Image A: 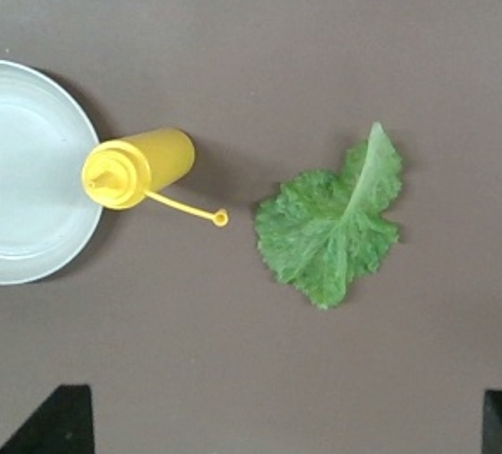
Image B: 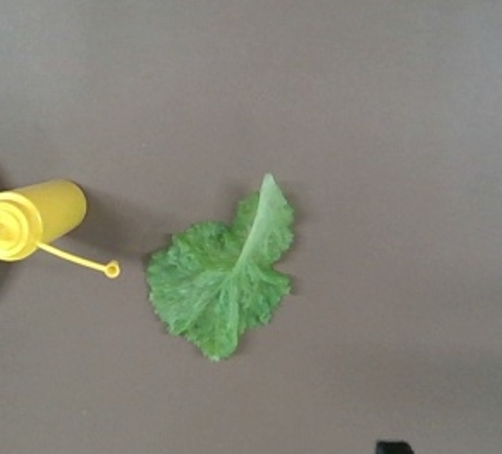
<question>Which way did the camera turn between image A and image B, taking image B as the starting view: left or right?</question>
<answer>Left</answer>
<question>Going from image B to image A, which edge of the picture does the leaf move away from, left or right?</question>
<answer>Left</answer>
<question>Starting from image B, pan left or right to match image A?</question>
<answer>Left</answer>
